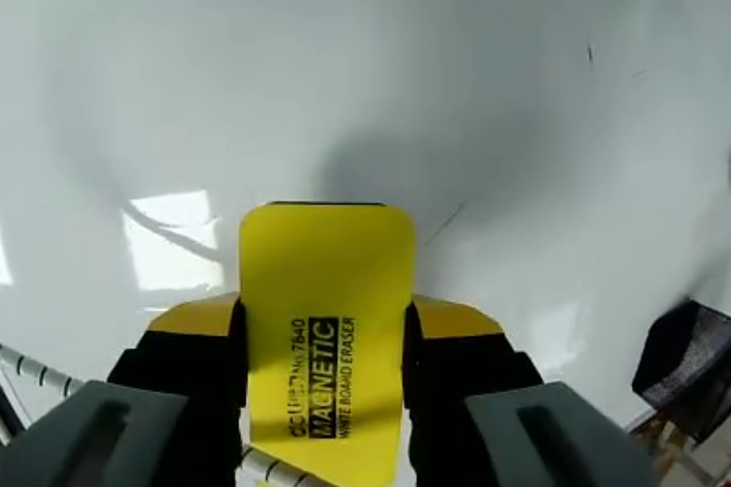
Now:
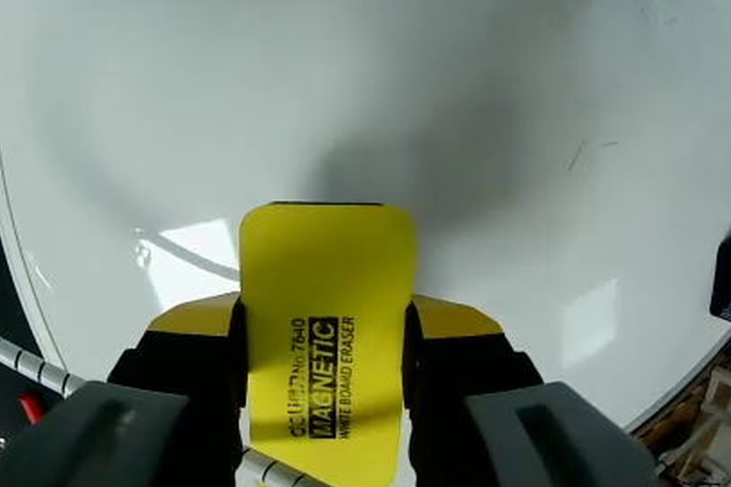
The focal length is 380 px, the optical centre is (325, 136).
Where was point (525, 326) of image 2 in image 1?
hidden
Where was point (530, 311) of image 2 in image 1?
hidden
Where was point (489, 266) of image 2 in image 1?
hidden
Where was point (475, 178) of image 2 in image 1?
hidden
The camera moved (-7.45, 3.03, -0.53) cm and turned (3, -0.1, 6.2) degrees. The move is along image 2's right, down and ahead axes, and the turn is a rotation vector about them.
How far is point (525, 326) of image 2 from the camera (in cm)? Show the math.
In image 1: hidden, so can't triangulate
Estimated depth ≈ 17.3 cm
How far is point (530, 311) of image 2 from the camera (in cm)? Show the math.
In image 1: hidden, so can't triangulate
Estimated depth ≈ 17.4 cm
